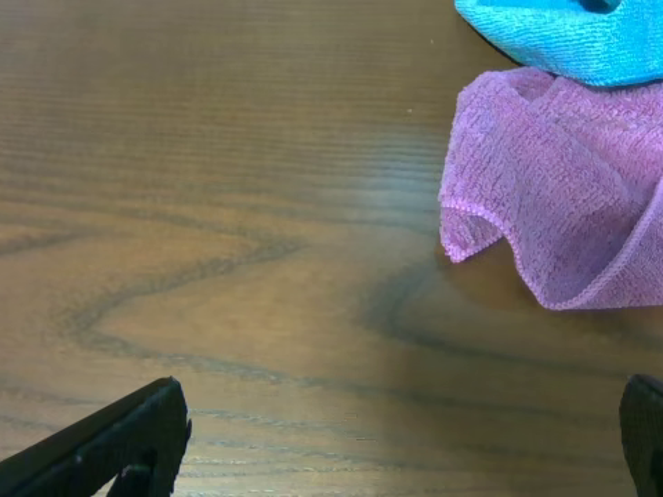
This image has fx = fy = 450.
How should I move — left/right, up/down — so the gripper aims at the cloth near (x=604, y=174)? Roughly is fine. Use a full sentence. The planar move that aligns the end effector with the cloth near (x=604, y=174) is 0.10 meters right and 0.01 meters up.
How far must I push the gripper forward so the fingertips line up with the cloth near (x=604, y=174)? Roughly is fine. Use a full sentence. The approach-axis offset between the TCP and the cloth near (x=604, y=174) is 0.14 meters.
